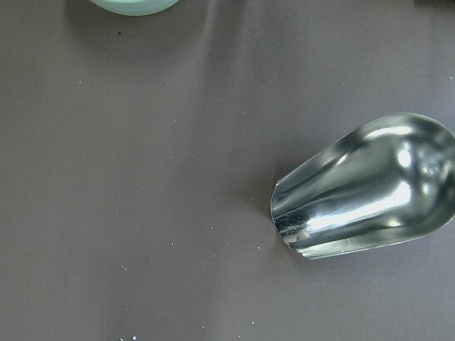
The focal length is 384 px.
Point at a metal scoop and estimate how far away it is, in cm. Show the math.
Position in the image: (373, 187)
Edge pixels: (364, 123), (387, 245)
Apparent span = √((387 − 364)² + (245 − 123)²) = 124 px
Real span ≈ 9.8 cm
Distance = focal length × real span ÷ apparent span = 384 × 9.8 ÷ 124 = 30.3 cm
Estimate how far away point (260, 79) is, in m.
0.344
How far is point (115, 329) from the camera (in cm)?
33.1
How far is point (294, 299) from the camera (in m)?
0.325
